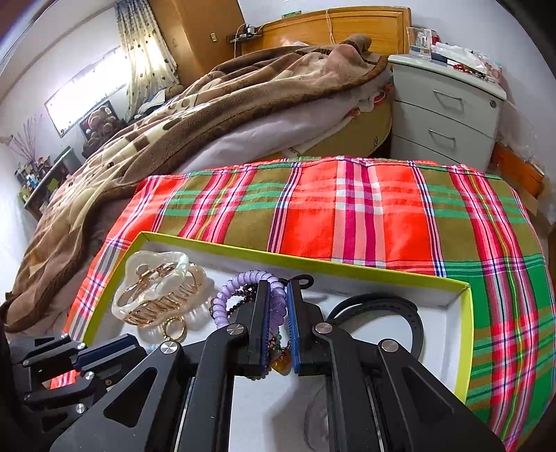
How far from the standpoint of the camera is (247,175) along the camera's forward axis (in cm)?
24.4

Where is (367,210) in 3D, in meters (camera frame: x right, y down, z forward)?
(0.077, -0.019, 0.169)

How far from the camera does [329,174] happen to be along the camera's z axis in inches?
7.93

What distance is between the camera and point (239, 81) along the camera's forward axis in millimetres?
751

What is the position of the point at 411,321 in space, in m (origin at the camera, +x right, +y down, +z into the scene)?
(0.082, 0.054, 0.103)

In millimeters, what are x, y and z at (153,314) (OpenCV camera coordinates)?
(-99, 66, 143)

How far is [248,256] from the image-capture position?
0.144 m

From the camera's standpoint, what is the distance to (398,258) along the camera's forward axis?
142 mm

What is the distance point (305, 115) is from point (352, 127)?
20.2 cm

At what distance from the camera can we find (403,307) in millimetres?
106

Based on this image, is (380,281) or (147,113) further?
(147,113)

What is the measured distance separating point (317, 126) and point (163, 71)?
228.9 cm

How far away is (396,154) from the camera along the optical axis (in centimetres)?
69.1

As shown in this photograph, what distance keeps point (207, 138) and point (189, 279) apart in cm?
35.8

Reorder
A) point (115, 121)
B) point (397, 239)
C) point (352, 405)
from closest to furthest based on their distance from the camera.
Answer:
1. point (352, 405)
2. point (397, 239)
3. point (115, 121)

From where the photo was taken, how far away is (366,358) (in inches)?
2.51

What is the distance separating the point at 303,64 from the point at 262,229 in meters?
0.884

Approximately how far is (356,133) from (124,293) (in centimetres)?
68.0

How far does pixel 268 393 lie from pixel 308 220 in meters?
0.134

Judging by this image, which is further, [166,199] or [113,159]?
[113,159]

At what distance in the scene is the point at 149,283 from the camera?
142mm

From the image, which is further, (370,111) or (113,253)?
(370,111)

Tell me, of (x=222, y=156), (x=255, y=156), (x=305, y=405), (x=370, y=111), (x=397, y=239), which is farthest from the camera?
(x=370, y=111)
